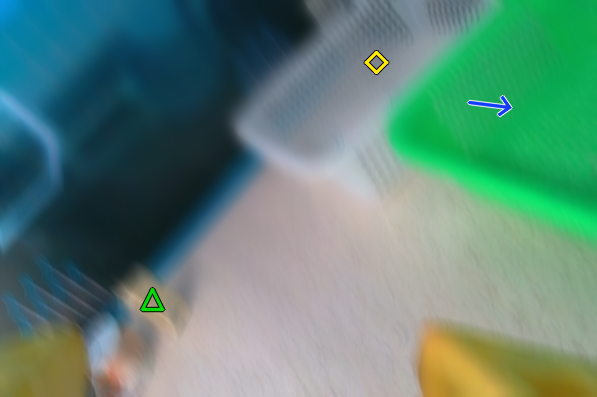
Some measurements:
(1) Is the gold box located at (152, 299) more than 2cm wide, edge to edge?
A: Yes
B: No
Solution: A: Yes
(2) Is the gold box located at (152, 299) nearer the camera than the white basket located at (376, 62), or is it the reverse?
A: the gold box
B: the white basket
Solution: A: the gold box
